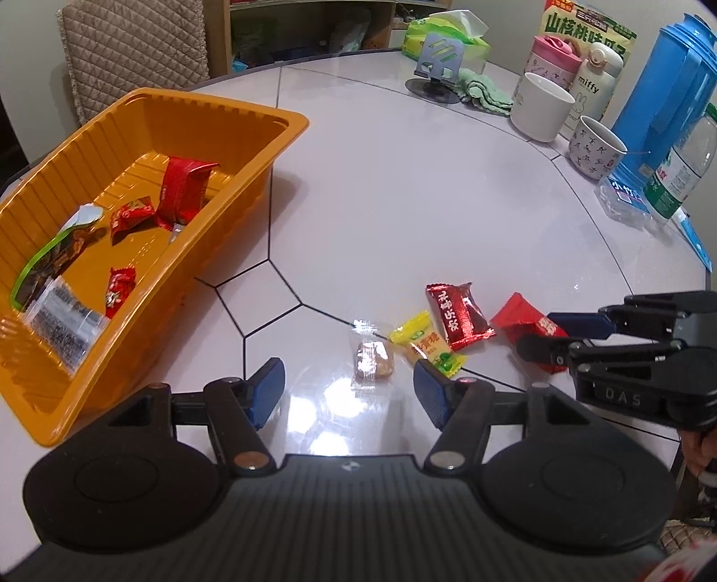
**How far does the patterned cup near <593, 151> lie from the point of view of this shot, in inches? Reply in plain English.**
13.5 inches, roughly.

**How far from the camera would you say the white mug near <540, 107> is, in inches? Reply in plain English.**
It's about 14.2 inches away.

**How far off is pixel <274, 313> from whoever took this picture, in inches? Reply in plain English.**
Around 8.6 inches.

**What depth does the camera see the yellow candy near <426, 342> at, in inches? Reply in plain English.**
Somewhere near 8.0 inches.

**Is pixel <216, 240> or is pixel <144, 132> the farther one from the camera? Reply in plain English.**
My answer is pixel <144, 132>.

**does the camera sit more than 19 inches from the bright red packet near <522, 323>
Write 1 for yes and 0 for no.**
0

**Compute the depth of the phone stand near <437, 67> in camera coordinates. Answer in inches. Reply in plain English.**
Maybe 15.4 inches.

